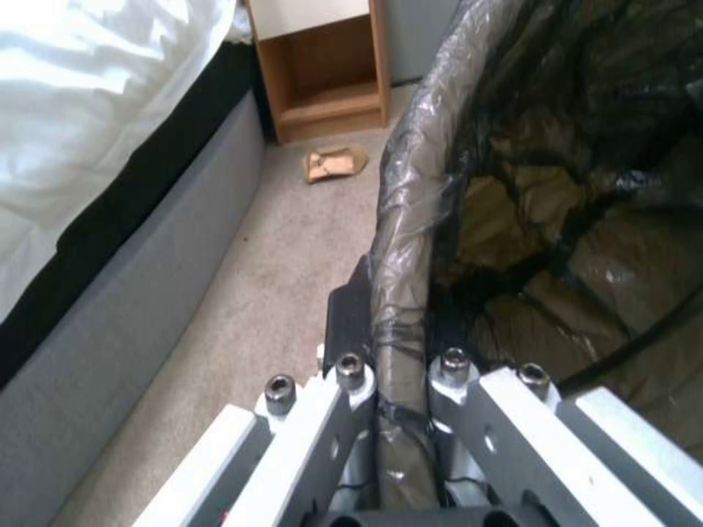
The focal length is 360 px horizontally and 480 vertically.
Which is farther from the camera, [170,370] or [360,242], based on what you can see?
[360,242]

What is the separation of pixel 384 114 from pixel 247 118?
0.433m

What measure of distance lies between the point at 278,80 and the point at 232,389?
853mm

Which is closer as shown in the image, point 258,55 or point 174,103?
point 174,103

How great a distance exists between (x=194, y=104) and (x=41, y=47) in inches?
14.99

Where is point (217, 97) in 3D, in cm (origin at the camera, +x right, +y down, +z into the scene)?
(-34.0, -33.0, 91.8)

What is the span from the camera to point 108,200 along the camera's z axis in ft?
2.015

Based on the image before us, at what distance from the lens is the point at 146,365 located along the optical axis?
67.1 centimetres

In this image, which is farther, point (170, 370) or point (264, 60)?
point (264, 60)

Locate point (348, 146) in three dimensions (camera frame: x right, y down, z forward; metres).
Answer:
(-0.005, -0.272, 1.063)

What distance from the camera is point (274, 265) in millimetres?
834

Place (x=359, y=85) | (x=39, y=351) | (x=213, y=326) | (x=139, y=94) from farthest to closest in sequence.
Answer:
1. (x=359, y=85)
2. (x=213, y=326)
3. (x=139, y=94)
4. (x=39, y=351)

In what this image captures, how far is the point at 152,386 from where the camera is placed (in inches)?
26.57

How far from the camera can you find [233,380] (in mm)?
641

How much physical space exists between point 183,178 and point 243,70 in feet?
1.260

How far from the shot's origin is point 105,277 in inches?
23.73

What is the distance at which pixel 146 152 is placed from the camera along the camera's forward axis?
69.3 centimetres

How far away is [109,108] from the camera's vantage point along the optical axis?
55.9 centimetres

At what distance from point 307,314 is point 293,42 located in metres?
0.892

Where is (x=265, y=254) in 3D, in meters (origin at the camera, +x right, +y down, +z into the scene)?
(-0.203, -0.026, 0.866)

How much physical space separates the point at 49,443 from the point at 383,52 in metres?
1.089

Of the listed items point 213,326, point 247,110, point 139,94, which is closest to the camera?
point 139,94

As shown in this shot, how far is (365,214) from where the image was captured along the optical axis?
0.885 m
